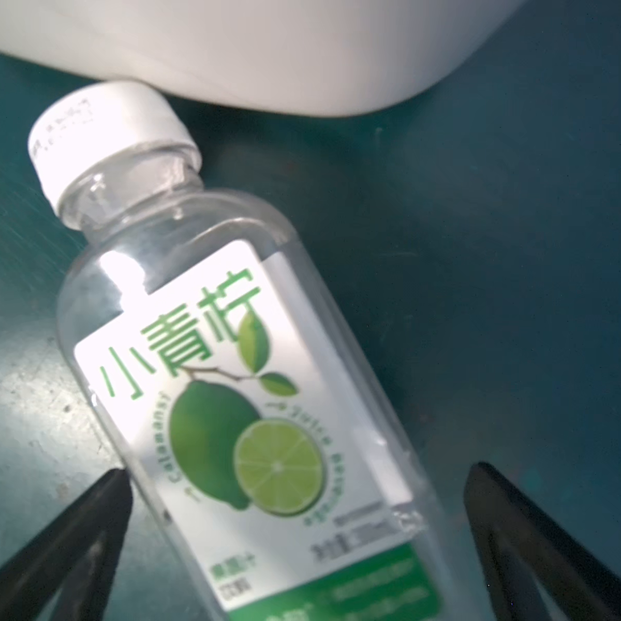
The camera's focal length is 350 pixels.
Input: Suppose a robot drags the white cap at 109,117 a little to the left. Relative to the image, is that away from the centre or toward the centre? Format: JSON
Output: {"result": "away from the centre"}
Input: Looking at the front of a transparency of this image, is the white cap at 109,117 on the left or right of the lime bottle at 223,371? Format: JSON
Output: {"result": "left"}
